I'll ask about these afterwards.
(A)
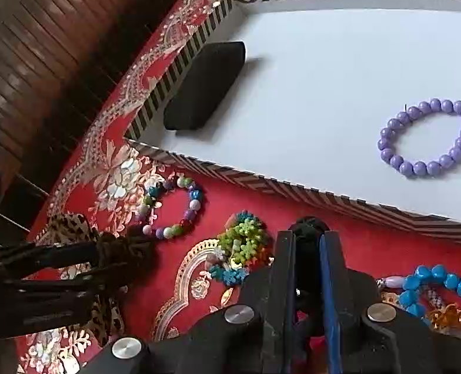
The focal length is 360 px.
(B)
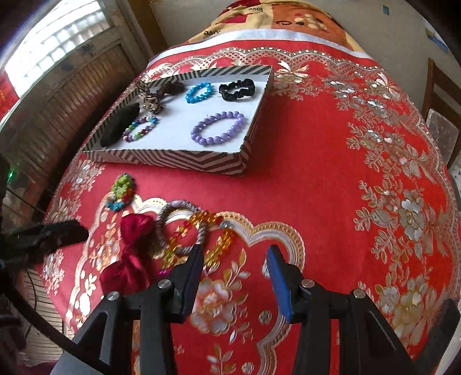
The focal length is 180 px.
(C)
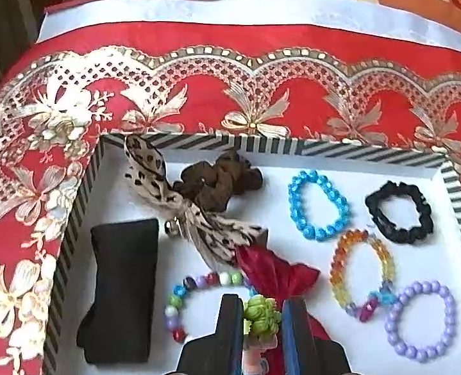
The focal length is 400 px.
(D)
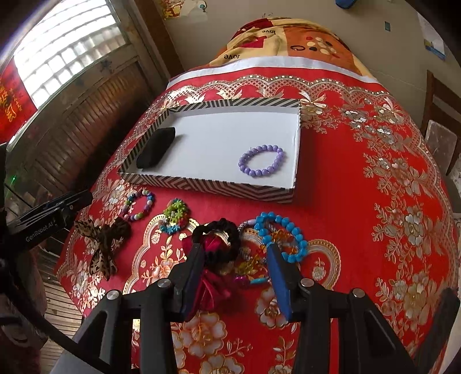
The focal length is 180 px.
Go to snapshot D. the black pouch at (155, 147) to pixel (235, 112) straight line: 7.6 inches
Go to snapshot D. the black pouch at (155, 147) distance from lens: 12.7 inches
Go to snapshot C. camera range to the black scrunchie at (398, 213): 13.4 inches
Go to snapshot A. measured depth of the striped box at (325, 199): 8.6 inches
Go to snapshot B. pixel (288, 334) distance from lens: 4.4 inches
